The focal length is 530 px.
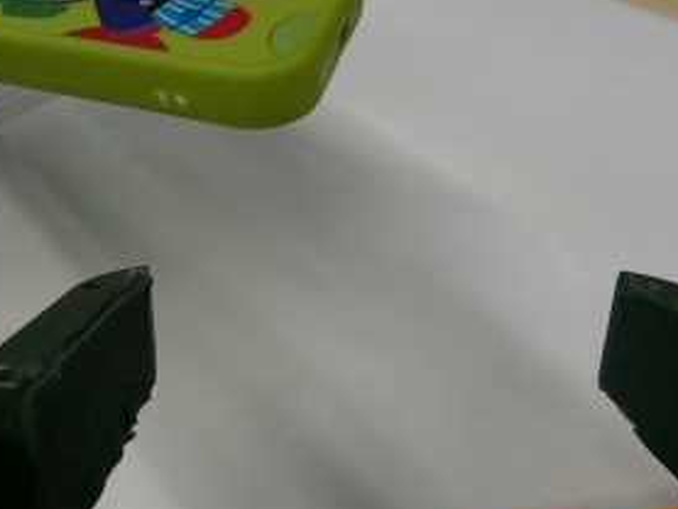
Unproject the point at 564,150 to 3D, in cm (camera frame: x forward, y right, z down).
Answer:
(25.1, 10.5, -4.9)

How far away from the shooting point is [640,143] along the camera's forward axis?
0.836 ft

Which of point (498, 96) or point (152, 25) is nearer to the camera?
point (152, 25)

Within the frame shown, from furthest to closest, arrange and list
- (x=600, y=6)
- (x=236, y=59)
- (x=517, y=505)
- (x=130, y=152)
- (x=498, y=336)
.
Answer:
(x=600, y=6) > (x=130, y=152) > (x=498, y=336) > (x=517, y=505) > (x=236, y=59)

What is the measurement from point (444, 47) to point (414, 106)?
60mm

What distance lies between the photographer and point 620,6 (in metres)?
0.34

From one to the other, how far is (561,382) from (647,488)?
0.04 meters

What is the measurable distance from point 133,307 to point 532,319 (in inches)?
6.09

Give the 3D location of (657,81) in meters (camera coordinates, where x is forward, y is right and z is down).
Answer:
(0.287, 0.170, -0.092)

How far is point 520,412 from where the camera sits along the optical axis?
17.2 cm

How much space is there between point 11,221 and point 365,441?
17.7 cm

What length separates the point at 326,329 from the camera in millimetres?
191

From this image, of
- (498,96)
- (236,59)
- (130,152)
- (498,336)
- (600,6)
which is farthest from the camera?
(600,6)

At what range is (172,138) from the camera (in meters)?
0.26

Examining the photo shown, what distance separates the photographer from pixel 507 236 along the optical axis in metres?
0.22

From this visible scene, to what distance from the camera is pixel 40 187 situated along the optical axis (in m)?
0.24

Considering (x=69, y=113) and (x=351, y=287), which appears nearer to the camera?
(x=351, y=287)

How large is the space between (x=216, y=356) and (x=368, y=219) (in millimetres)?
84

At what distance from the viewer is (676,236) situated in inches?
8.60

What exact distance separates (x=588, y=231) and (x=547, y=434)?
92mm

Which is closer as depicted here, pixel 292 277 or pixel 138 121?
pixel 292 277

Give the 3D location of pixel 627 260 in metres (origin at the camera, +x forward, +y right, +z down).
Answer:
(0.211, 0.113, 0.002)

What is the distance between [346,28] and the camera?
134 millimetres
